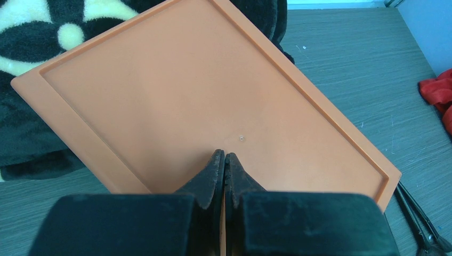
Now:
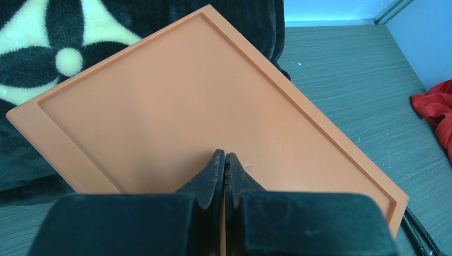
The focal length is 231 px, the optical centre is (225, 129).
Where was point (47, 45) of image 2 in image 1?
[49, 20]
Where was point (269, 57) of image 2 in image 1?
[270, 37]
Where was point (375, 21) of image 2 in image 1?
[386, 4]
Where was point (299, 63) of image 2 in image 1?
[304, 47]
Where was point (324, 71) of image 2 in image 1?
[330, 55]
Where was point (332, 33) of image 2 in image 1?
[339, 16]
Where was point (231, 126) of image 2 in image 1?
[226, 100]
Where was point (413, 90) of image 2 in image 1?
[422, 76]
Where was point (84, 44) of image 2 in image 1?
[85, 19]
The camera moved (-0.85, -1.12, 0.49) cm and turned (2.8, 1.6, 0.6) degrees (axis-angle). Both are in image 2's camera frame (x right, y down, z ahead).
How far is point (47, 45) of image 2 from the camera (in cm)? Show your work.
Match in image 1: (49, 20)
Lens distortion: small
With the camera's turn undone = (49, 20) rotated by (-2.8, -1.6, -0.6) degrees = (41, 33)
Disparity in y = 33 - 45 = -12 px
Pixels from centre = 33 - 129 = -96 px
Depth = (focal length * move down - pixels from centre * move ahead) / disparity = (231 * (-1.12) - (-96) * 0.49) / (-12) = (-258.72 - (-47.04)) / (-12) = -211.68 / (-12) = 17.6 cm
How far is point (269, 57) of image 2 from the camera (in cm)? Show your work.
Match in image 1: (270, 37)
Lens distortion: small
With the camera's turn undone = (270, 37) rotated by (-2.8, -1.6, -0.6) degrees = (262, 50)
Disparity in x = 262 - 269 = -7 px, too small to triangulate
Depth ≈ 28.1 cm
